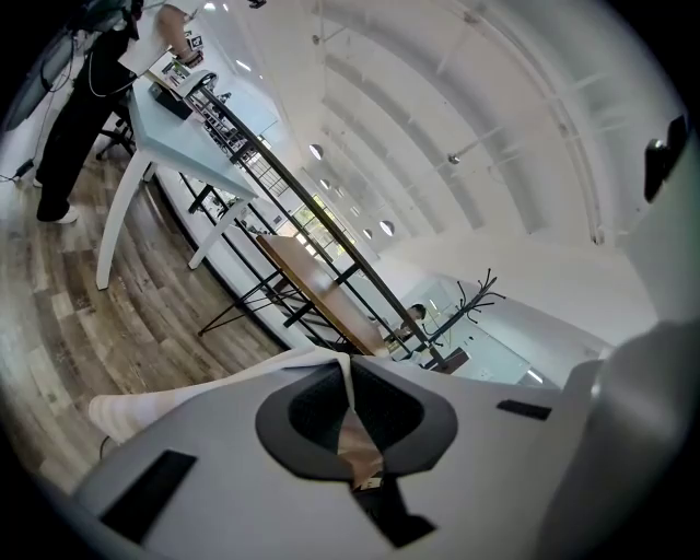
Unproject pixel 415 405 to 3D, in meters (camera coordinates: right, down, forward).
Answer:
(0.028, 0.054, 0.057)

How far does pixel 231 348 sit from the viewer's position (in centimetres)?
84.4

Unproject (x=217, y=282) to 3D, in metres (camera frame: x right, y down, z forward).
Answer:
(-1.001, 0.032, 1.055)

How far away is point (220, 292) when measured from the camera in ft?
3.40

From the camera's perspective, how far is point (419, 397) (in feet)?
0.19

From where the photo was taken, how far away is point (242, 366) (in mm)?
825

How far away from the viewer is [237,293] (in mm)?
1132

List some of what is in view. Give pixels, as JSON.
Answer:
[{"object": "cloth", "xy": [138, 411]}]

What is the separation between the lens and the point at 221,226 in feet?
2.74

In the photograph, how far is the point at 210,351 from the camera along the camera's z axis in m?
0.71

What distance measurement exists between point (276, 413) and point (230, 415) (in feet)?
0.06

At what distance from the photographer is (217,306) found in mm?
936
